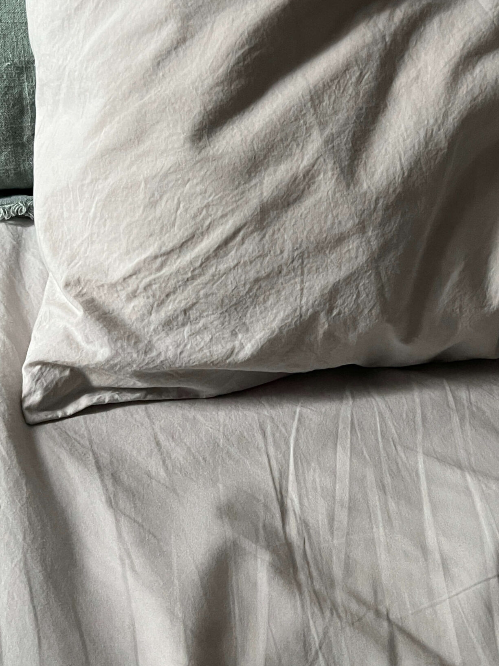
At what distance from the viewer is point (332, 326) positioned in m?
0.53

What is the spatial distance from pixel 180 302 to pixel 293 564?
0.17 metres

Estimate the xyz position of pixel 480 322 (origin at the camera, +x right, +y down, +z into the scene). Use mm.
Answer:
(150, -7, 555)

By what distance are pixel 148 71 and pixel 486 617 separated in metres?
0.37

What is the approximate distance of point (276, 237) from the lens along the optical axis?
20.3 inches

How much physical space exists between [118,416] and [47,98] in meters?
0.22

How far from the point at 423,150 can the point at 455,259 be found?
0.07 metres

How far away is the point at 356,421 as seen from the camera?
0.58 m

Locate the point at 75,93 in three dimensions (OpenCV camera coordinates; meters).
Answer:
(-0.11, -0.15, 0.55)

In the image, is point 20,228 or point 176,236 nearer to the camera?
point 176,236

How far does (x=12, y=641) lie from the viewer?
473mm

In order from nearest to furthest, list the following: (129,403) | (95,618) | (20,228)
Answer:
(95,618)
(129,403)
(20,228)

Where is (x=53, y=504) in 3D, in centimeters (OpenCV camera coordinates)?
(-12, 11, 54)

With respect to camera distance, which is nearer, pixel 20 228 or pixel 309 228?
pixel 309 228

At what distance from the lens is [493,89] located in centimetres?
51

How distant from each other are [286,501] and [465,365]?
18 centimetres

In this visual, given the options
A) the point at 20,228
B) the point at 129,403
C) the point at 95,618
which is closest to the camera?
the point at 95,618

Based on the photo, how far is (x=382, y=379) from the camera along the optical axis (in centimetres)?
61

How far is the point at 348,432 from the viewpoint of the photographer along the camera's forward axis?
57cm

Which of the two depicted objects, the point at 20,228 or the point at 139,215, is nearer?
the point at 139,215

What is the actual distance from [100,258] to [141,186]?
0.05m

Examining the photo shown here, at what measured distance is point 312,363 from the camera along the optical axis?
1.84 feet

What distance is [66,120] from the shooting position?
56cm
